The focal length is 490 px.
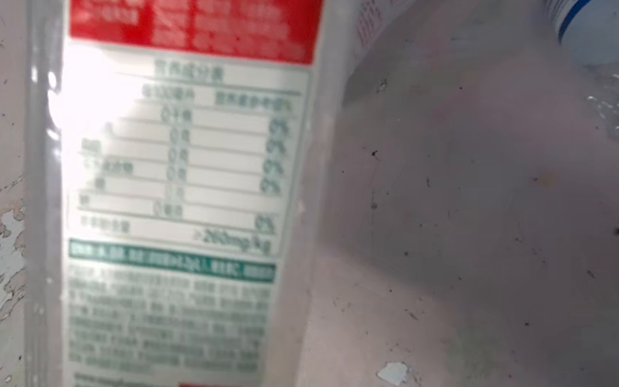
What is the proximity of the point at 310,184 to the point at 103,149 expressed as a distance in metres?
0.034

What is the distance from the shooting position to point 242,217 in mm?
79

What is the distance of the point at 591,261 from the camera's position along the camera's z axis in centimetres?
23.7

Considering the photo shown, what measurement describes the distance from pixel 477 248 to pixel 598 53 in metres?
0.084

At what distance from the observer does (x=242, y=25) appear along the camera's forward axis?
73mm

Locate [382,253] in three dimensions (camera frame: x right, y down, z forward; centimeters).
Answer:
(3.1, 2.7, 24.7)

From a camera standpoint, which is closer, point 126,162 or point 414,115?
point 126,162

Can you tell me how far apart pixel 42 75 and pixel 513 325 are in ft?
0.704

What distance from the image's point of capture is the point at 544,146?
0.835 ft

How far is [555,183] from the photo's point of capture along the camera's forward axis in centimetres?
24.9

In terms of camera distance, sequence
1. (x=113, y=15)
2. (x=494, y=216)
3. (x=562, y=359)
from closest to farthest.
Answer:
(x=113, y=15)
(x=562, y=359)
(x=494, y=216)

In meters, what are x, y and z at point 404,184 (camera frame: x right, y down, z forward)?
(0.042, -0.004, 0.257)

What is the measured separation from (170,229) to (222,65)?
2.6 centimetres

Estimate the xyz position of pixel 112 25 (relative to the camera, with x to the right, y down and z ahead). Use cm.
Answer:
(-3.0, -2.4, 7.1)

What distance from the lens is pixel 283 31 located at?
7.5 cm

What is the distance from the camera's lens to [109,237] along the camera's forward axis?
76mm

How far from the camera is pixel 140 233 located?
0.077 metres

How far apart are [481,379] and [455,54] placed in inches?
5.78

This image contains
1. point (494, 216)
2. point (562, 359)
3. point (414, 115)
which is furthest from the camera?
point (414, 115)

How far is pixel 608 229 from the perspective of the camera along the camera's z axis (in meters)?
0.240

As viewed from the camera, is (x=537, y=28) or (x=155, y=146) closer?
(x=155, y=146)

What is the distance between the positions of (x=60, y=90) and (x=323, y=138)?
0.143ft

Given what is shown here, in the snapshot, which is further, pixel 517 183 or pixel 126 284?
pixel 517 183
